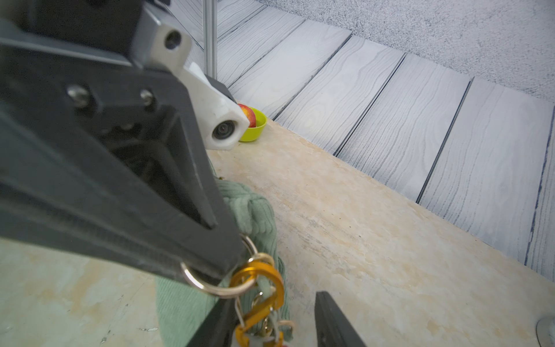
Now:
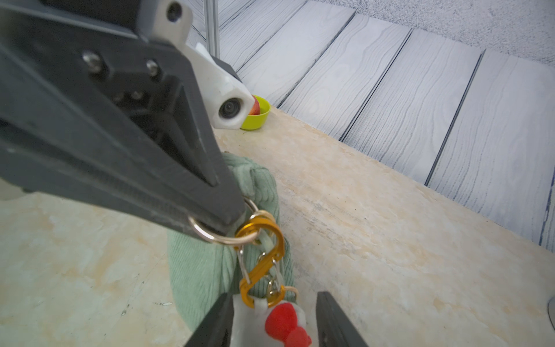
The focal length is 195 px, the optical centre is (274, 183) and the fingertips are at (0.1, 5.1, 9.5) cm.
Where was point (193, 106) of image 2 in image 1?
[189, 137]
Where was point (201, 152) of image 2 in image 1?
[197, 188]
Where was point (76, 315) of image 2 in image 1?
[49, 344]
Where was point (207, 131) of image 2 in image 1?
[203, 165]
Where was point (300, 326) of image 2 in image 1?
out of view
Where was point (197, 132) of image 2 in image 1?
[193, 166]
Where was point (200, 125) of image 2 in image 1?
[196, 159]
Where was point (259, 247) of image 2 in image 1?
[255, 288]
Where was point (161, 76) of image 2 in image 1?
[156, 106]
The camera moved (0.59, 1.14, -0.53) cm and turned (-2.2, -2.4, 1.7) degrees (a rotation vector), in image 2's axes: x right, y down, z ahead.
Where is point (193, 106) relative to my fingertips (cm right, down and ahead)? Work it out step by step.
In image 1: (189, 137)
Lens distortion: small
Corrected for the turn = (189, 137) rotated by (2.2, 2.4, -1.7) degrees = (196, 132)
Parallax in y = 132 - 106 = 26 px
Pixels from centre = 132 - 183 = -51 px
Depth = (focal length * move down - pixels from centre * move ahead) / parallax = (195 * 1.14 - (-51) * (-0.53)) / 26 = (222.3 - 27.03) / 26 = 195.27 / 26 = 7.5 cm
Right of the camera: about -3.1 cm
Down from the camera: about -2.8 cm
From the fingertips = (right, down, depth) - fingertips = (-3.1, -2.8, 7.5) - (0.1, 5.1, 9.5) = (-3.2, -7.9, -2.0) cm
If I closed now, would that point be between the fingertips? no
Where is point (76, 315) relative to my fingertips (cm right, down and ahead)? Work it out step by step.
In image 1: (49, 344)
Lens distortion: small
Corrected for the turn = (49, 344) rotated by (2.2, 2.4, -1.7) degrees = (78, 331)
Parallax in y = 331 - 315 = 16 px
Pixels from centre = 331 - 183 = 148 px
Depth = (focal length * move down - pixels from centre * move ahead) / parallax = (195 * 1.14 - 148 * (-0.53)) / 16 = (222.3 - (-78.44)) / 16 = 300.74 / 16 = 18.8 cm
Right of the camera: about -19.3 cm
Down from the camera: about 12.0 cm
From the fingertips = (right, down, depth) - fingertips = (-19.3, 12.0, 18.8) - (0.1, 5.1, 9.5) = (-19.4, 6.9, 9.3) cm
If I closed now, would that point be between the fingertips? no
